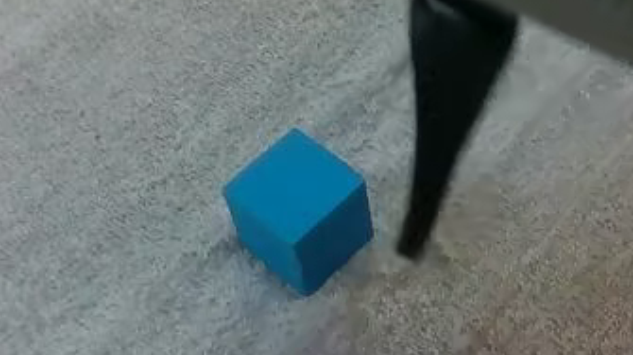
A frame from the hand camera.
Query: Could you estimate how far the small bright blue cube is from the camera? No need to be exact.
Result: 42 centimetres
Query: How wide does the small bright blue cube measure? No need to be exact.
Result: 5 centimetres
